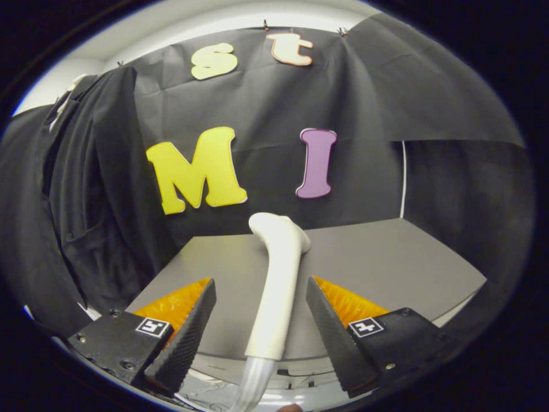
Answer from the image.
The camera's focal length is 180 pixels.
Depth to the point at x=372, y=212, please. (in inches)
approximately 28.8 in
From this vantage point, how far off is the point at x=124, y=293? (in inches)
approximately 7.9 in
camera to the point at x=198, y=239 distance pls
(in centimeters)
approximately 38.3 cm
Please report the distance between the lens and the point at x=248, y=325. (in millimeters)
approximately 145 mm
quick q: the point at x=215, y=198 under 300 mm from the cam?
no
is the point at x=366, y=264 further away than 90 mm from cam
yes
